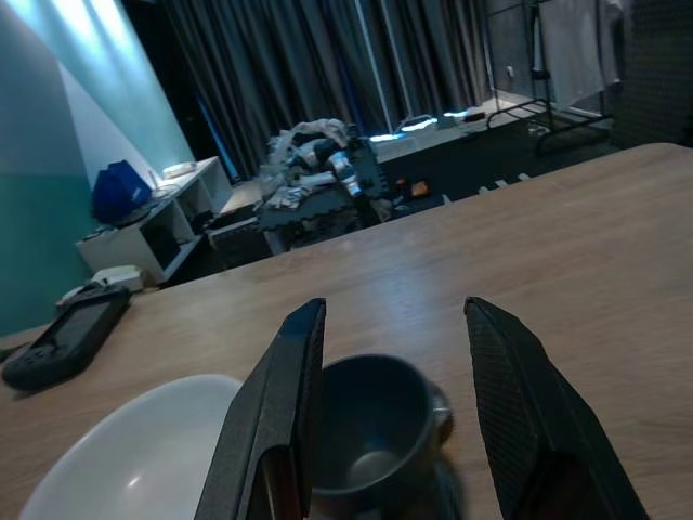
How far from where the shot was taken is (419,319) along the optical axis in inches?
16.16

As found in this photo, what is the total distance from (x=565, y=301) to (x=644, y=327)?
6.2 centimetres

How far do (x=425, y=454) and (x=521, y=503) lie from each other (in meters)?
0.140

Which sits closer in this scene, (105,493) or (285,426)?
(285,426)

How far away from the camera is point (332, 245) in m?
0.629

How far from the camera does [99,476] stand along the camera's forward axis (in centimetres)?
30.8

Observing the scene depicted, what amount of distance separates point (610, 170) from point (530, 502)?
589mm

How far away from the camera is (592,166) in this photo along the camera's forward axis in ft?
1.916

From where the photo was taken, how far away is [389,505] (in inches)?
7.71

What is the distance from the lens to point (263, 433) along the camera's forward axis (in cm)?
6.7

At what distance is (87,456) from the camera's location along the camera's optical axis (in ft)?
1.025

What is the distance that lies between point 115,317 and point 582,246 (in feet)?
1.978

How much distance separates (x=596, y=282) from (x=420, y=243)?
0.700 feet

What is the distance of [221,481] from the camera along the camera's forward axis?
0.203ft

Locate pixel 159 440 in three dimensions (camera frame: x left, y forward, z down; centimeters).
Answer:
(14.1, 32.8, 14.1)

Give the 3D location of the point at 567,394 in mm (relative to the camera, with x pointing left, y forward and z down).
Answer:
(-37, 73, 24)

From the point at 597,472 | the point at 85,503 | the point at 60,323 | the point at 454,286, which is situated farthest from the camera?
the point at 60,323

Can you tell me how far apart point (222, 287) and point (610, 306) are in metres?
0.469

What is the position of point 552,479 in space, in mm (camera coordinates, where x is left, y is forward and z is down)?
(-32, 67, 35)

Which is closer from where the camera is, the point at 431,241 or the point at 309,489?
the point at 309,489

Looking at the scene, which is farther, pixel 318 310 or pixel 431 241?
pixel 431 241

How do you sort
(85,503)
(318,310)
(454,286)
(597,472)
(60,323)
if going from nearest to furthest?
(597,472) → (318,310) → (85,503) → (454,286) → (60,323)

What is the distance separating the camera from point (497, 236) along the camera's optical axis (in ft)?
1.649
